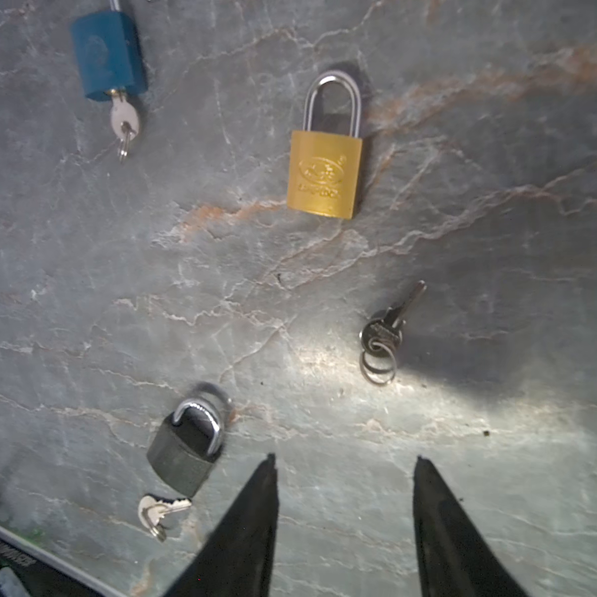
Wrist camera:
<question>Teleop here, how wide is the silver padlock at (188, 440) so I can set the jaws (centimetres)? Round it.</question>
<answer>3 centimetres</answer>
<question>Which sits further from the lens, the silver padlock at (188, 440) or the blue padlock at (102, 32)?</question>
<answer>The silver padlock</answer>
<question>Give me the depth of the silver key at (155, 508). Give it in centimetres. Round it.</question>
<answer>20 centimetres</answer>
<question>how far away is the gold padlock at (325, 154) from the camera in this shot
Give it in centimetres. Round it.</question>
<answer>11 centimetres</answer>
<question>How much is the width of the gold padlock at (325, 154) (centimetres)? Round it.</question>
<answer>2 centimetres</answer>
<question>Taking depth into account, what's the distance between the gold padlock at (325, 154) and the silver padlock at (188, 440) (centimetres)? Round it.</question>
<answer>14 centimetres</answer>
